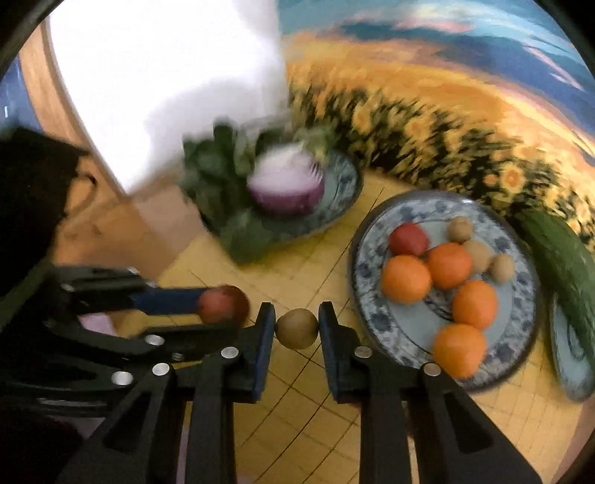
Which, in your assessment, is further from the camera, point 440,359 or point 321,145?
point 321,145

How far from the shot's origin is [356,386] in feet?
0.213

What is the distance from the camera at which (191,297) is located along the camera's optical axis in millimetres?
129

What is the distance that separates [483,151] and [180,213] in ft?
1.131

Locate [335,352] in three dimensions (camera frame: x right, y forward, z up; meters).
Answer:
(0.014, 0.078, -0.038)

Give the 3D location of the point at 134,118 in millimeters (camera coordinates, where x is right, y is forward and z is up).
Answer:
(-275, 263, 220)

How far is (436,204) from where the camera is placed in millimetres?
184

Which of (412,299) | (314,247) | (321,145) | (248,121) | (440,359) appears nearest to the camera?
(440,359)

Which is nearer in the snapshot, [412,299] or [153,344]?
[153,344]

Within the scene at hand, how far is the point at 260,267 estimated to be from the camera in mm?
188

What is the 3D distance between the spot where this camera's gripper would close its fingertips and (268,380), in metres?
0.054

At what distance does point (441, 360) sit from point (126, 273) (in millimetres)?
210

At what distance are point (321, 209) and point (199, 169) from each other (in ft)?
0.368

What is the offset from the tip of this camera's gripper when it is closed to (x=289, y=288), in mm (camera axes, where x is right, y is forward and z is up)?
(-8, 43, 7)

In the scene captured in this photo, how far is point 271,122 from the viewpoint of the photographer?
306mm

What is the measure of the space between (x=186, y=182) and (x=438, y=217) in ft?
0.748

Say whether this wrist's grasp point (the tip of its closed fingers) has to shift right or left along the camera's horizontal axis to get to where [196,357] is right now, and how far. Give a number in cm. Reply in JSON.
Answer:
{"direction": "left", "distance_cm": 4.8}

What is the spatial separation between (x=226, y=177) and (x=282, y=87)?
8.83 inches

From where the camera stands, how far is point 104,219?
1.025ft

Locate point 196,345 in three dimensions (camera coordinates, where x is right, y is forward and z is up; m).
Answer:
(-0.047, 0.092, -0.045)

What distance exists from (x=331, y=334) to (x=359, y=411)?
0.235ft

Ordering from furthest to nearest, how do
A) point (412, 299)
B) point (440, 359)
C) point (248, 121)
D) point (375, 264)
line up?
1. point (248, 121)
2. point (375, 264)
3. point (412, 299)
4. point (440, 359)

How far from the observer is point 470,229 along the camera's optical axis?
14.7 cm

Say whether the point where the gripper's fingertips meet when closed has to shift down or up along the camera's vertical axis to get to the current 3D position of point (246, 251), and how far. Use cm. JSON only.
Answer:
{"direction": "up", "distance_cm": 3.5}

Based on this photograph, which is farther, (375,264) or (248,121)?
(248,121)

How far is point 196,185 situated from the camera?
17.4cm

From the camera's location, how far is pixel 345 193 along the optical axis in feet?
0.689
